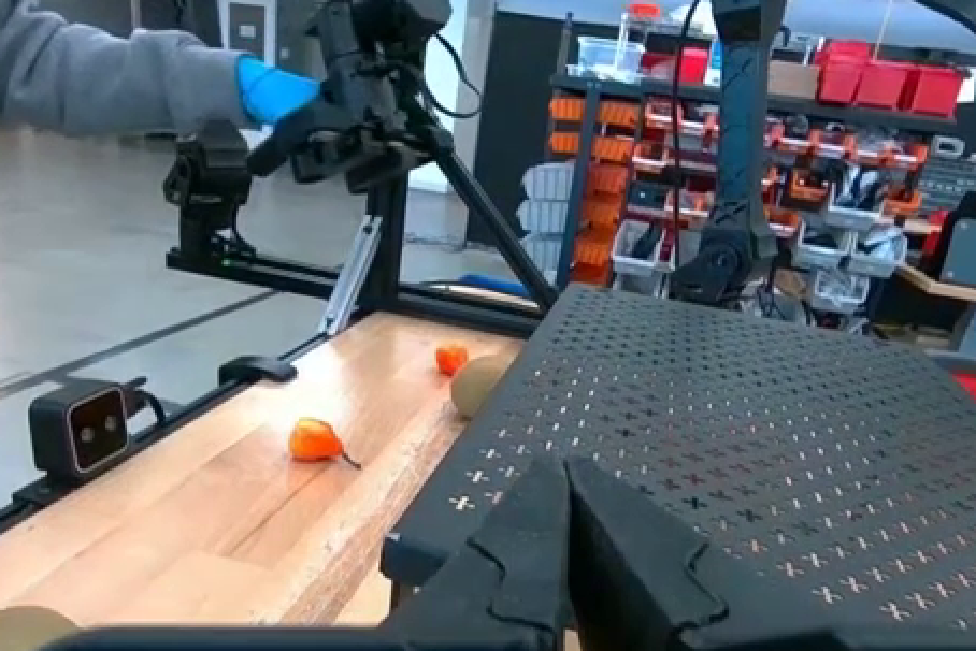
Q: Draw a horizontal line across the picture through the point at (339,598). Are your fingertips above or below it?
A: above
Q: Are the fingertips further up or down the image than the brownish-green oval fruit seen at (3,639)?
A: up
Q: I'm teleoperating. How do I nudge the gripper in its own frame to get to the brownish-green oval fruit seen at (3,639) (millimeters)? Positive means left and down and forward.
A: (240, 167, 139)
